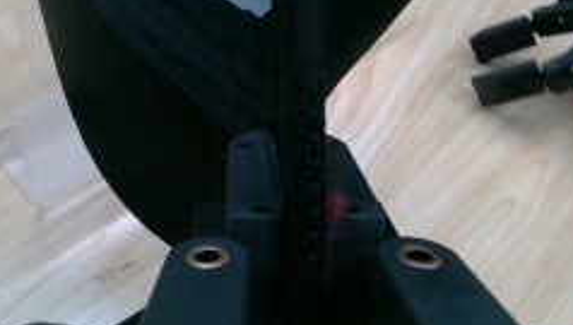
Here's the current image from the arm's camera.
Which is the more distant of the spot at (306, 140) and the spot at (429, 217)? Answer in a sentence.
Between the spot at (306, 140) and the spot at (429, 217), the object deeper in the scene is the spot at (429, 217).
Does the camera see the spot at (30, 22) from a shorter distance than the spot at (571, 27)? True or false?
true
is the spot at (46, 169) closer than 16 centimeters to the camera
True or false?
false
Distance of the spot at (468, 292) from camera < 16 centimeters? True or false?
true
